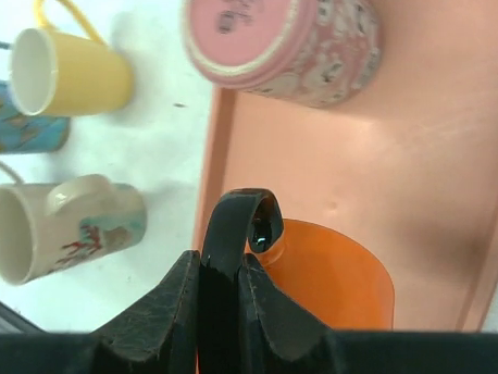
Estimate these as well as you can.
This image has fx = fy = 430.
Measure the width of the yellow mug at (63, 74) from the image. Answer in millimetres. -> About 99mm, judging by the image.
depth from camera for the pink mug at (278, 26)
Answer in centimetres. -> It's roughly 21.1cm from the lens.
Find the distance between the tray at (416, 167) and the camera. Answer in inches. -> Estimated at 11.5in.
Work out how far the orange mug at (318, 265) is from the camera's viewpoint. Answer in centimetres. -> Maybe 16.0cm.
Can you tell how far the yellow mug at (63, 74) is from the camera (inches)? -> Looks like 15.0in.
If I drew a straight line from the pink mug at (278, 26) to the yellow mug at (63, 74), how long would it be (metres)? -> About 0.244m.
